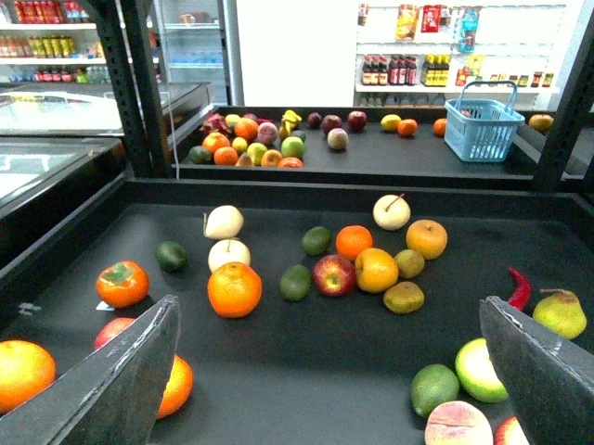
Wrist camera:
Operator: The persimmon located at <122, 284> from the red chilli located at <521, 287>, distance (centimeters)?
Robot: 73.0cm
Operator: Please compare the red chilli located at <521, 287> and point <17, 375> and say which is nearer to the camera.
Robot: Point <17, 375>
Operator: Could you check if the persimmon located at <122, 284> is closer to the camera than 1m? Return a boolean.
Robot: True
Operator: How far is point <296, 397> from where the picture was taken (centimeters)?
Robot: 53.3cm
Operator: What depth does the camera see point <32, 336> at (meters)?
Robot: 0.630m
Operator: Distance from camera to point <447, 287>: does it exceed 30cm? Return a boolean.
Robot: True
